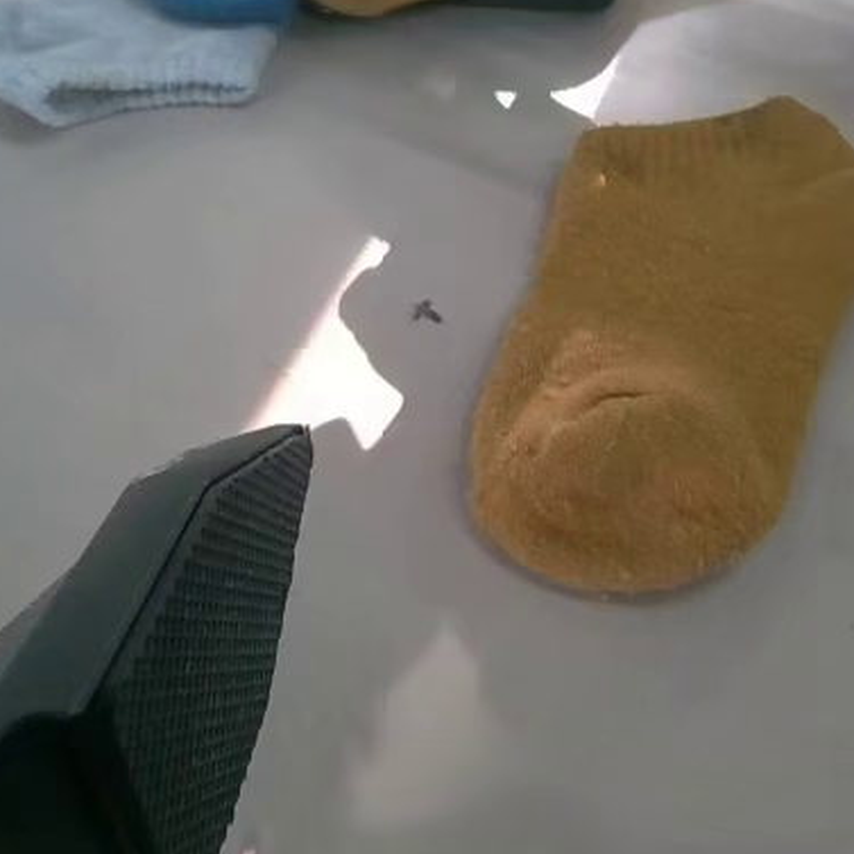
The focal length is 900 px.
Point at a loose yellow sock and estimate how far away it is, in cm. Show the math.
Location: (673, 363)
Edge pixels: (530, 286), (817, 398)
Apparent size = √((817 − 530)² + (398 − 286)²) = 308 px
True size ≈ 7.7 cm
Distance from the camera = focal length × true size / apparent size = 900 × 7.7 / 308 = 22.5 cm
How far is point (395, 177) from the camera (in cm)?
26.7
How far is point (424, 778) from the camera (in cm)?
15.4
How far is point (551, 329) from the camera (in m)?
0.222
